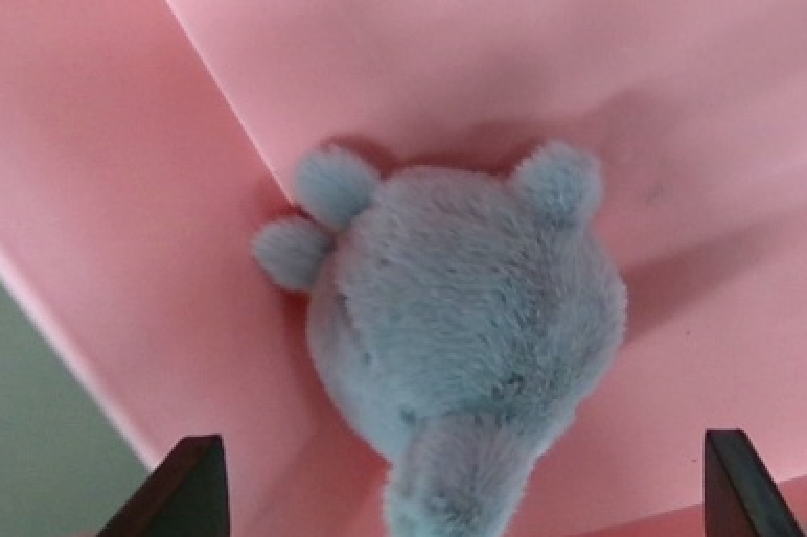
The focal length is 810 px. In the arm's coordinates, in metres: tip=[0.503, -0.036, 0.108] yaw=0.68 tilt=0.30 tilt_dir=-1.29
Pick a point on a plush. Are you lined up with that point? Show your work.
Plush: at (463, 324)
Spot straight below the gripper: (496, 317)
Gap right in the picture ≈ -0.008 m
Gap up in the picture ≈ -0.002 m
Picture right, in the arm's axes = (cos(yaw), sin(yaw)) = (cos(0.68), sin(0.68)) = (0.778, 0.629)
Picture up, in the arm's axes = (-sin(yaw), cos(yaw)) = (-0.629, 0.778)
Move = gap right * picture right + gap up * picture up = -0.008 * (0.778, 0.629) + (-0.002) * (-0.629, 0.778) = (-0.005, -0.007) m
New position = tip + move = (0.503, -0.036) + (-0.005, -0.007) = (0.498, -0.043) m
Length of the move = sqrt((-0.005)^2 + (-0.007)^2) = 0.009 m
Lined up (within 0.02 m)? 0.009 < 0.02, so yes
